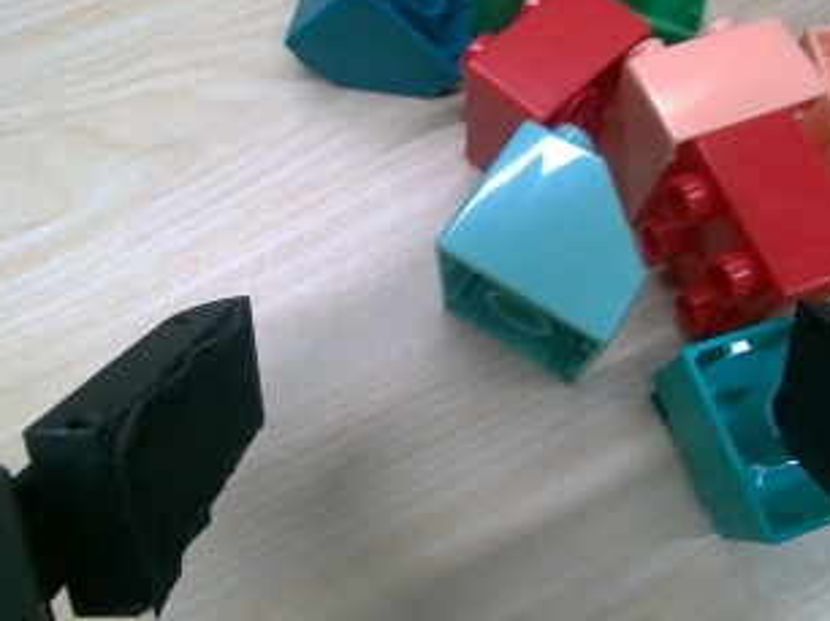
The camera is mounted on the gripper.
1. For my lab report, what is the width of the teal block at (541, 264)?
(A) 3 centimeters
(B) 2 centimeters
(A) 3 centimeters
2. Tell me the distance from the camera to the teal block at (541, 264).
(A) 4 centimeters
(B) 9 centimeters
(B) 9 centimeters
